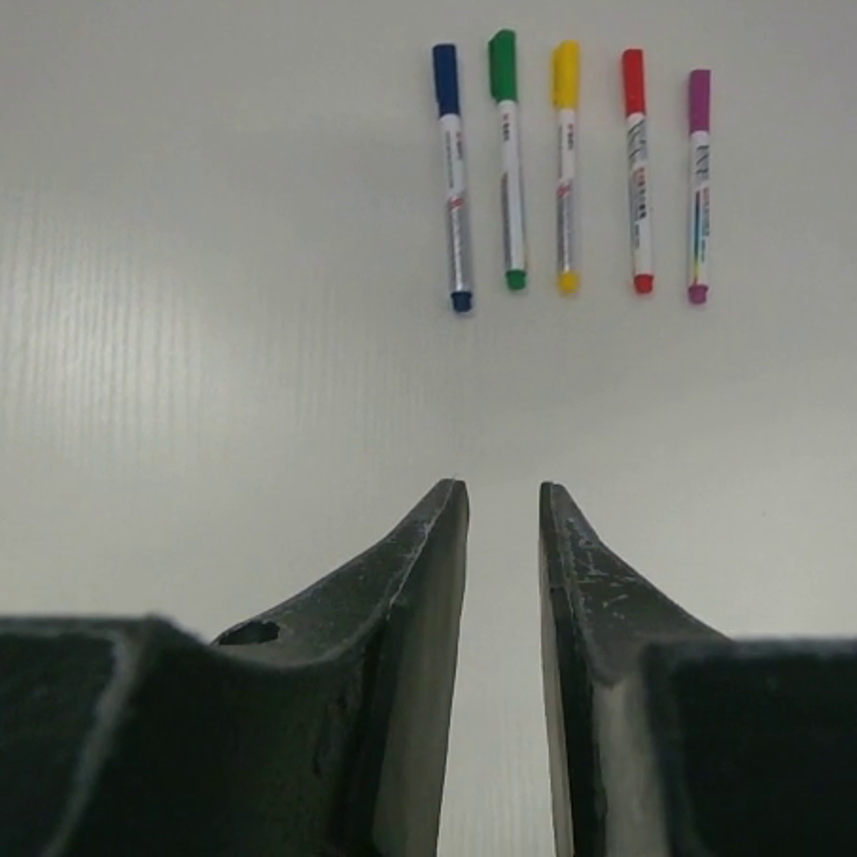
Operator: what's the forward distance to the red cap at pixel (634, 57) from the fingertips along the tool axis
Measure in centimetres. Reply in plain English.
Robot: Along the gripper's pointing direction, the red cap at pixel (634, 57) lies ahead of the fingertips by 33.1 cm.
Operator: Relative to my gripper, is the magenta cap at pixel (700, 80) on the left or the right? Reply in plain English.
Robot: With respect to the fingers, the magenta cap at pixel (700, 80) is located on the right.
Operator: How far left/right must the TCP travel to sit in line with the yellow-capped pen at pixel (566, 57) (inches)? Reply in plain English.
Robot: The lateral shift required before the jaws line up with the yellow-capped pen at pixel (566, 57) is 0.5 in right.
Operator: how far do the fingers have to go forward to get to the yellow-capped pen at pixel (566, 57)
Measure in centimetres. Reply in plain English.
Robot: The along-axis distance from the fingertips to the yellow-capped pen at pixel (566, 57) works out to 31.7 cm.
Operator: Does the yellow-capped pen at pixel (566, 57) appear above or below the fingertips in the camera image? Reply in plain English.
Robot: In the camera image, the yellow-capped pen at pixel (566, 57) is above the fingertips.
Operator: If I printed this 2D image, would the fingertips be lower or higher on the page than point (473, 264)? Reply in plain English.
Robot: In the 2D image, the fingertips appear lower than point (473, 264).
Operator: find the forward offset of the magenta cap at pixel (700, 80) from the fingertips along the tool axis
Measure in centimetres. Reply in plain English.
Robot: Depth-wise, along the approach, the magenta cap at pixel (700, 80) lies in front of the fingers by 33.4 cm.
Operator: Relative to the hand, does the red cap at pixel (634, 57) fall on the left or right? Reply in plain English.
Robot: To grasp the red cap at pixel (634, 57), the jaws have to slide right.
